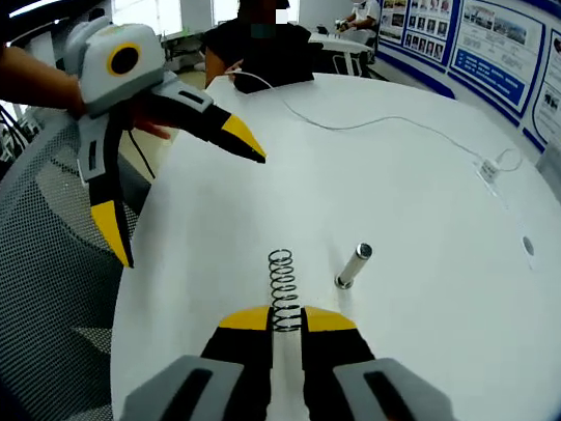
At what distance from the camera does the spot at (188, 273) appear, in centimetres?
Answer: 18.5 cm
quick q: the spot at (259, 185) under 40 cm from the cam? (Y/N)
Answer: Y
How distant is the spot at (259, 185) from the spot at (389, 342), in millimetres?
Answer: 217 mm
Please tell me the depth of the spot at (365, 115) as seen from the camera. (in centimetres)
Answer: 39.8 cm
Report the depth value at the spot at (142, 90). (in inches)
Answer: 5.5 in
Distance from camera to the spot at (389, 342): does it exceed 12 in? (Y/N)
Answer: N
